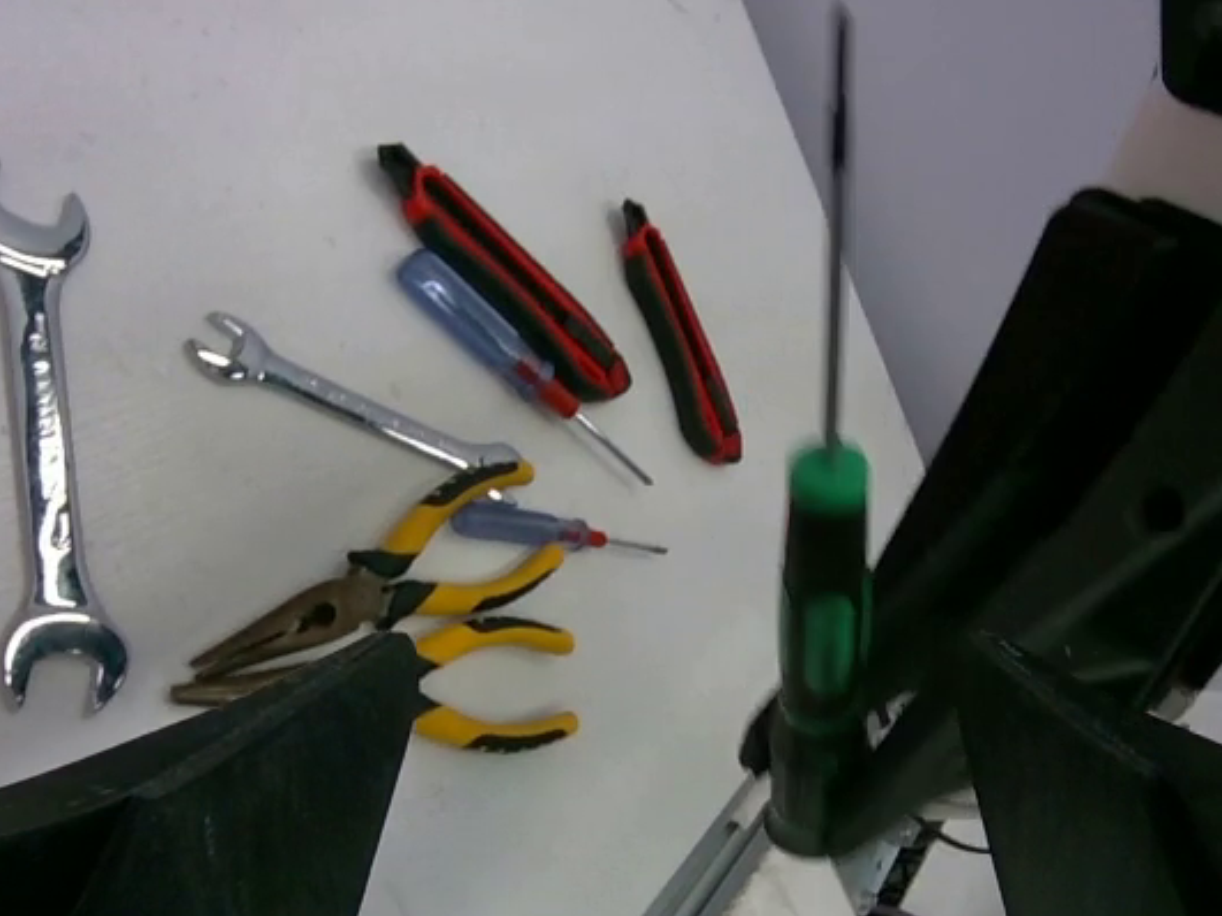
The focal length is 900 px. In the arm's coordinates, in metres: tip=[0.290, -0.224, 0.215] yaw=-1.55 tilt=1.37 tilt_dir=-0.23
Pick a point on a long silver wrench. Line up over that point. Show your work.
Long silver wrench: pixel (28, 258)
Going straight down, the gripper lands at: (682, 651)
Offset right in the image ≈ -0.072 m
Offset up in the image ≈ 0.147 m
Image right, in the arm's axes = (cos(yaw), sin(yaw)) = (cos(-1.55), sin(-1.55)) = (0.021, -1.000)
Image up, in the arm's axes = (-sin(yaw), cos(yaw)) = (1.000, 0.021)
Move = offset right × image right + offset up × image up = -0.072 × (0.021, -1.000) + 0.147 × (1.000, 0.021) = (0.145, 0.075) m
Target = tip + move = (0.290, -0.224) + (0.145, 0.075) = (0.435, -0.149) m
Distance to move = √(0.145² + 0.075²) = 0.163 m
Already lined up (within 0.02 m)? 0.163 ≥ 0.02, so no
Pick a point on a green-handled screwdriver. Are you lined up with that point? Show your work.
Green-handled screwdriver: pixel (827, 569)
Going straight down, the gripper lands at: (682, 651)
Offset right in the image ≈ -0.019 m (measured in the arm's xy plane; from this camera angle, the point appears right of the landing spot)
Offset up in the image ≈ -0.001 m
Image right, in the arm's axes = (cos(yaw), sin(yaw)) = (cos(-1.55), sin(-1.55)) = (0.021, -1.000)
Image up, in the arm's axes = (-sin(yaw), cos(yaw)) = (1.000, 0.021)
Move = offset right × image right + offset up × image up = -0.019 × (0.021, -1.000) + (-0.001) × (1.000, 0.021) = (-0.001, 0.019) m
Target = tip + move = (0.290, -0.224) + (-0.001, 0.019) = (0.289, -0.205) m
Distance to move = √((-0.001)² + 0.019²) = 0.019 m
Lined up (within 0.02 m)? 0.019 < 0.02, so yes
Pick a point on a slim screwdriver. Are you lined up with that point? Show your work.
Slim screwdriver: pixel (422, 275)
Going straight down, the gripper lands at: (682, 651)
Offset right in the image ≈ 0.053 m (measured in the arm's xy plane; from this camera angle, the point appears left of the landing spot)
Offset up in the image ≈ 0.212 m
Image right, in the arm's axes = (cos(yaw), sin(yaw)) = (cos(-1.55), sin(-1.55)) = (0.021, -1.000)
Image up, in the arm's axes = (-sin(yaw), cos(yaw)) = (1.000, 0.021)
Move = offset right × image right + offset up × image up = 0.053 × (0.021, -1.000) + 0.212 × (1.000, 0.021) = (0.213, -0.049) m
Target = tip + move = (0.290, -0.224) + (0.213, -0.049) = (0.503, -0.273) m
Distance to move = √(0.213² + (-0.049)²) = 0.219 m
Lined up (within 0.02 m)? 0.219 ≥ 0.02, so no
